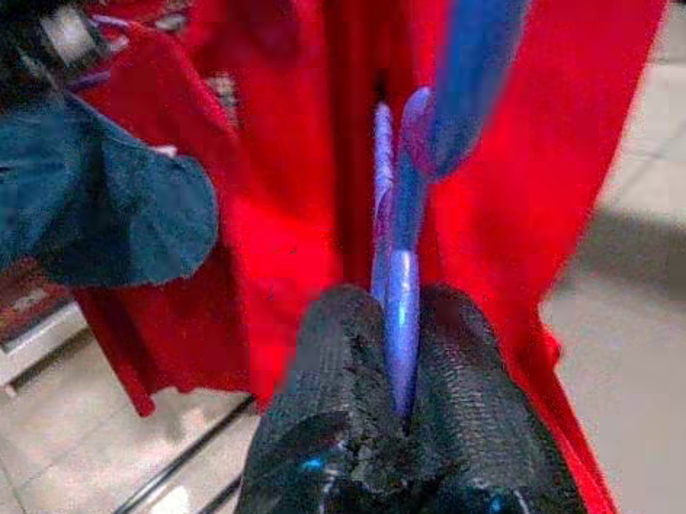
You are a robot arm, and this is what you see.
Which is further into the scene, point <436, 147> or point <176, 484>? point <176, 484>
I'm trying to tell which is farther from the camera, point <2, 70> or point <247, 504>. point <2, 70>
Depth estimate for point <444, 349>, please. Answer in millimeters. Roughly is fine. Digits only. 72
I need to know which of point <260, 453> and point <151, 355> is farther from the camera. point <151, 355>
What is the Euclidean distance between point <151, 355> and point <176, 484>? Answer in millimeters. Roughly is fine. Digits only. 268
